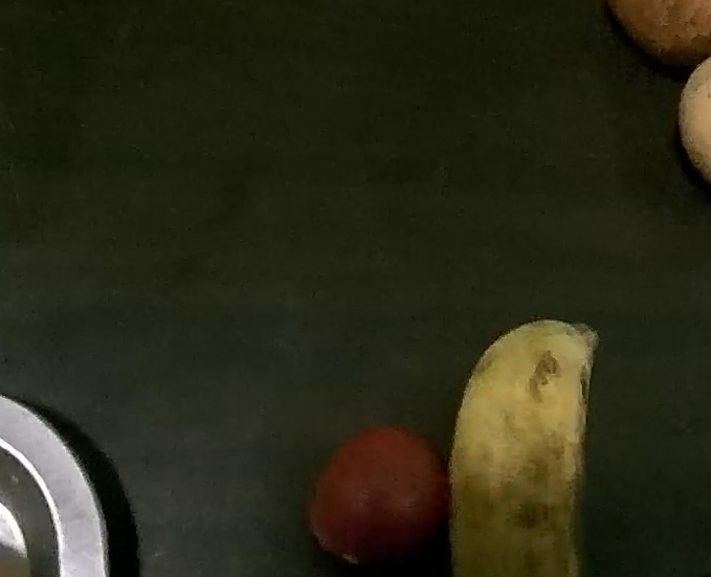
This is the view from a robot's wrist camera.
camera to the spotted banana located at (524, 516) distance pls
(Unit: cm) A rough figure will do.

Estimated at 15 cm.

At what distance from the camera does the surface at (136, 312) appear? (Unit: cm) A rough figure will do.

The camera is 19 cm from the surface at (136, 312).

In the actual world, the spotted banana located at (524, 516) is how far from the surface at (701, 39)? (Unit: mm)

Straight line: 181 mm.

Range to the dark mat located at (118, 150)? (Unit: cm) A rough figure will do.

About 21 cm.

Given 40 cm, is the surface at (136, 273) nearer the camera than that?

Yep

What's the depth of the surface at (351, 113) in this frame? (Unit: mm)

Close to 229 mm.

